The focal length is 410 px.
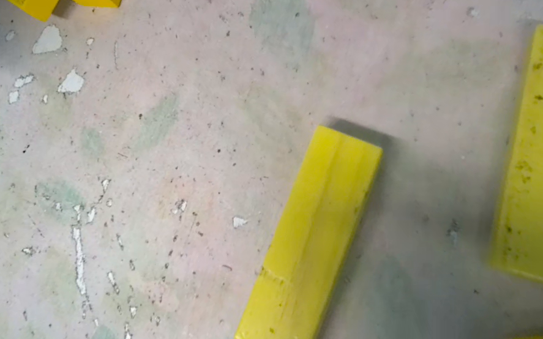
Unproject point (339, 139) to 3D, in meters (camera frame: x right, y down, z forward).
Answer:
(0.029, -0.013, 0.176)

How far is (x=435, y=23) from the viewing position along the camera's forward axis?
0.611ft

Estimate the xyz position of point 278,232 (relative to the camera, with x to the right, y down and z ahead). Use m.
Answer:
(0.003, 0.024, 0.177)

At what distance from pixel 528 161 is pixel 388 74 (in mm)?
64

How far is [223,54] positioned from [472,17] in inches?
4.70

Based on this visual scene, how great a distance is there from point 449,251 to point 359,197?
1.63 inches

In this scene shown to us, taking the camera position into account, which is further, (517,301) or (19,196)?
(19,196)

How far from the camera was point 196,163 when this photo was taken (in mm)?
207

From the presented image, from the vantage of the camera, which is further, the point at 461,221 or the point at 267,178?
the point at 267,178

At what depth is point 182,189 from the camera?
0.679ft

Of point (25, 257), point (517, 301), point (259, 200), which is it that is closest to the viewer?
point (517, 301)

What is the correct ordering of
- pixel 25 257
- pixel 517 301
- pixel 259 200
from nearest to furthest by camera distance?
pixel 517 301, pixel 259 200, pixel 25 257

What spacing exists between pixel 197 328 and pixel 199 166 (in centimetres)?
7.0

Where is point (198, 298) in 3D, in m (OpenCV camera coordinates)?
(-0.034, 0.055, 0.196)

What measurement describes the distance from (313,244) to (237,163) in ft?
0.178

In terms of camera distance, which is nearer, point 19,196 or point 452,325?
point 452,325

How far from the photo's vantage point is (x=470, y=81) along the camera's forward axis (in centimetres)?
17.9

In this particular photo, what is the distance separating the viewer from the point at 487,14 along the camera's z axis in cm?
18.1

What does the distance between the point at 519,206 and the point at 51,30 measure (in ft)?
0.864

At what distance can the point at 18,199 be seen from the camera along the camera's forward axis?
0.233 m

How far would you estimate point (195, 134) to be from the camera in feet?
0.688

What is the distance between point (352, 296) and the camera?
180 millimetres

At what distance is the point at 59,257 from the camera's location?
0.219m
